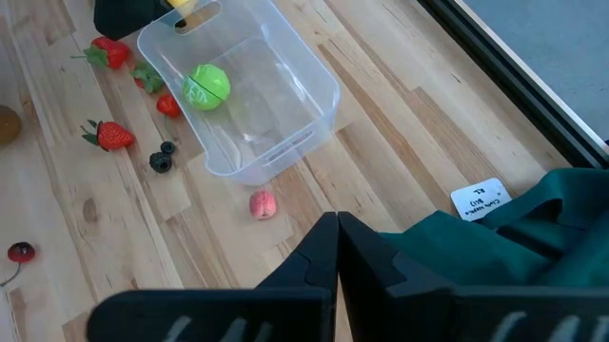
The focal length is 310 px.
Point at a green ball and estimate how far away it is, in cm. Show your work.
Location: (206, 85)
Opposite edges: (190, 103), (223, 71)
Size in the image = √((223 − 190)² + (103 − 71)²) = 46 px
Actual size ≈ 5.4 cm
Distance from the camera = focal length × actual size / size in the image = 310 × 5.4 / 46 = 36.4 cm
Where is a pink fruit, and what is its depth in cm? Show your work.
Location: (262, 205)
Opposite edges: (263, 189), (263, 219)
Size in the image = 219 − 189 = 30 px
Actual size ≈ 3.3 cm
Distance from the camera = focal length × actual size / size in the image = 310 × 3.3 / 30 = 34.1 cm
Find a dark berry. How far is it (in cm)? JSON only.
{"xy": [163, 162], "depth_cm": 36.1}
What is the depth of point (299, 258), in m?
0.070
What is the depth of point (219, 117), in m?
0.381
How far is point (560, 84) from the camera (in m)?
1.159
